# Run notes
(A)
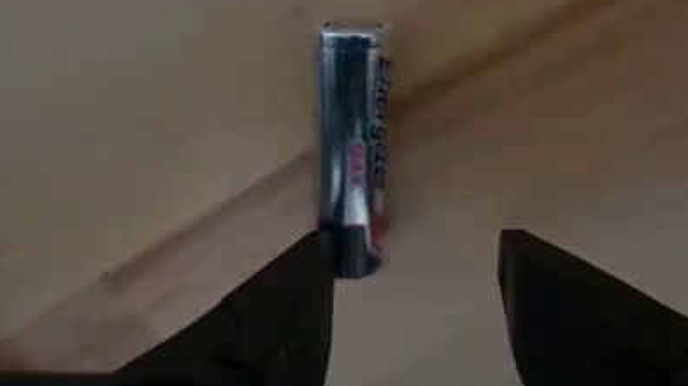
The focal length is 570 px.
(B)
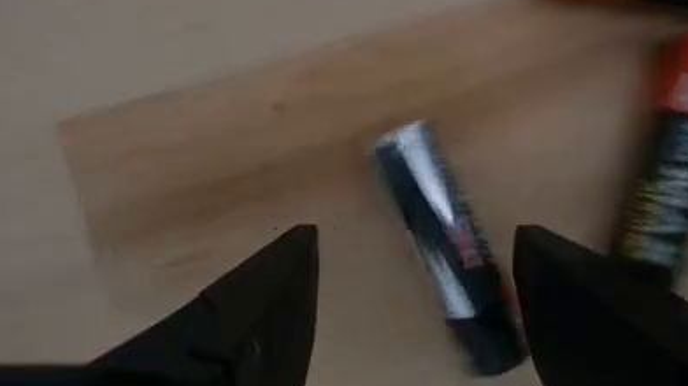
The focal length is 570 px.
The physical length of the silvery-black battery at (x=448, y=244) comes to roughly 2 inches.
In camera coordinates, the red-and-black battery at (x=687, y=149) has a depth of 4 inches.
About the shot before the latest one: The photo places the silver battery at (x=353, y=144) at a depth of 4 inches.
